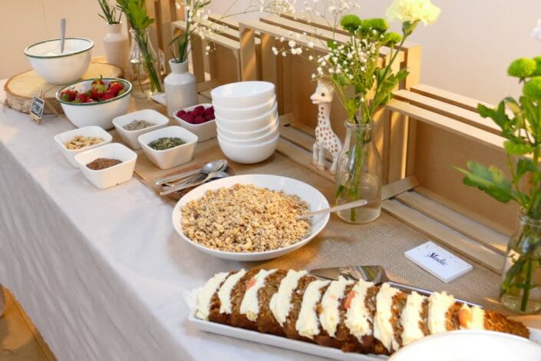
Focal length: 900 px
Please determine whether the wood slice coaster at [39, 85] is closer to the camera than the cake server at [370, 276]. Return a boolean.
false

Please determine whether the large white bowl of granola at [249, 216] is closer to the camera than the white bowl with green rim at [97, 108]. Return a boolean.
true

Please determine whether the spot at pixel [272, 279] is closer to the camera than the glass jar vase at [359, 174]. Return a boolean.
true

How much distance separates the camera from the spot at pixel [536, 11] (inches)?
around 91.2 in

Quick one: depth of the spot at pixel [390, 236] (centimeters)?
around 157.7 cm

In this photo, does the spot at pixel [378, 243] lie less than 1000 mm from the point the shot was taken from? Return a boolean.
false

